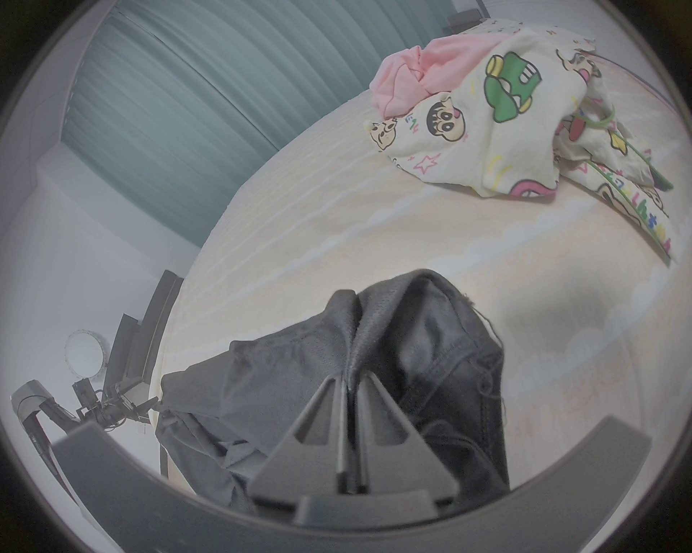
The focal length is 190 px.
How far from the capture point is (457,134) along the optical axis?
0.358 feet

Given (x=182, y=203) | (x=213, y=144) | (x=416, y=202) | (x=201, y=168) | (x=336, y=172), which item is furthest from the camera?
(x=182, y=203)

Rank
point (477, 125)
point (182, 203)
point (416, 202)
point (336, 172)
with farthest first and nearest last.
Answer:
1. point (182, 203)
2. point (336, 172)
3. point (416, 202)
4. point (477, 125)

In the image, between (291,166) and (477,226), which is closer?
(477,226)

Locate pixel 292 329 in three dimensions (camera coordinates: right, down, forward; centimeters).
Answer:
(-4.8, 4.7, 16.0)

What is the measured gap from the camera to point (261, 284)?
0.23 metres

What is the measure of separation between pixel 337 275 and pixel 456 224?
103 mm

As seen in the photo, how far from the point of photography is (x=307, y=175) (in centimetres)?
35.0

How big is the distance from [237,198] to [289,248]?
0.95 meters

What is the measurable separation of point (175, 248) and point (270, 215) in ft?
7.79

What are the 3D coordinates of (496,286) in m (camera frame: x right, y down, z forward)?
(0.086, 0.005, 0.089)

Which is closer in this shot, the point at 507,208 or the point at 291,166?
the point at 507,208

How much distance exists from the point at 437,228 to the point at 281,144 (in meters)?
1.57

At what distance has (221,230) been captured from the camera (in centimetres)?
67.9

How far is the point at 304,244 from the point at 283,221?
0.11m

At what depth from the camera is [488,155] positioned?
0.298ft

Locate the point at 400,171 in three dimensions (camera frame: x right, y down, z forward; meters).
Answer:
(0.060, -0.117, 0.186)

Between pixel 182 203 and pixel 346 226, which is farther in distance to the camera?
pixel 182 203

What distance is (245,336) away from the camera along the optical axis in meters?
0.20

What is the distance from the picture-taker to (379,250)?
150 mm

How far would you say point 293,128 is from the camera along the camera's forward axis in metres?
1.12

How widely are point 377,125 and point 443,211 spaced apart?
0.14 m

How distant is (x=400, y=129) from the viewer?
152 millimetres
